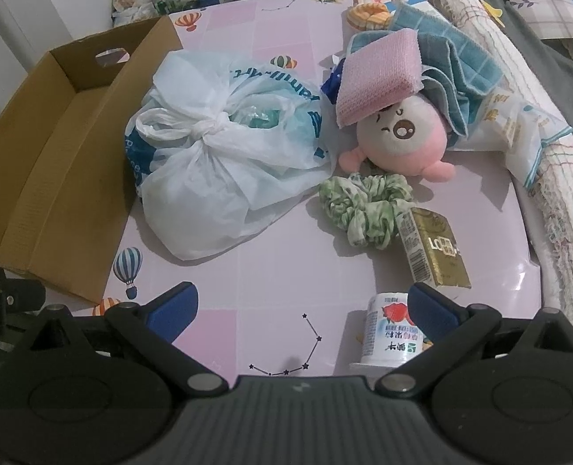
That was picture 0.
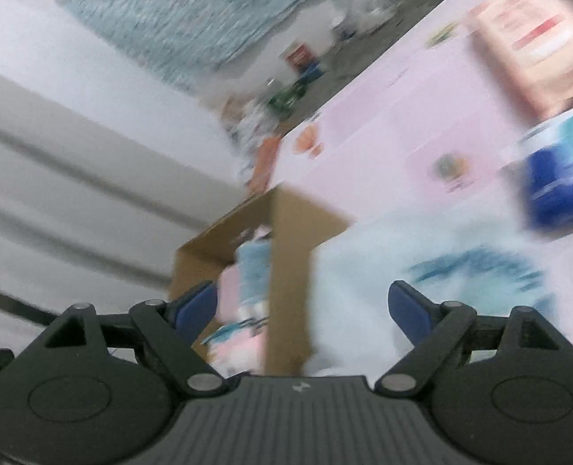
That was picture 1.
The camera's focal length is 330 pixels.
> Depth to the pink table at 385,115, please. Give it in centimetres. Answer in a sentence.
I'd estimate 44.8 cm.
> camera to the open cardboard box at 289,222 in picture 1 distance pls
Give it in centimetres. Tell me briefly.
35.3 cm or so.
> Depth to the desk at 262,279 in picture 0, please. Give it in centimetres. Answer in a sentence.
Its depth is about 30.1 cm.
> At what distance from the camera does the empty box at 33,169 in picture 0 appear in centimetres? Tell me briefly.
Roughly 38.6 cm.
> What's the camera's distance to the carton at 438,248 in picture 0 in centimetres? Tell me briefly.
25.5 cm or so.
